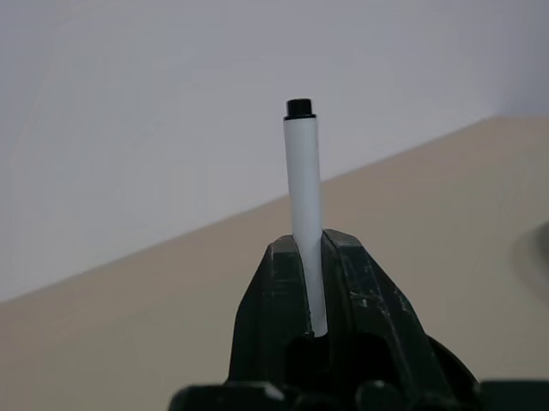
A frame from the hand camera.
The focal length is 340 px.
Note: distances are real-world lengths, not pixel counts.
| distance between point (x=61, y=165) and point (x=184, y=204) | 198 mm |
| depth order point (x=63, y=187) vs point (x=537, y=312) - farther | point (x=63, y=187) |
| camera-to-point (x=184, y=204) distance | 601 mm |
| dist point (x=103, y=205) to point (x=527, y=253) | 573 mm |
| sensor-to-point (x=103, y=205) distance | 550 mm |
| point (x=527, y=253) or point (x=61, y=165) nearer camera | point (x=527, y=253) |
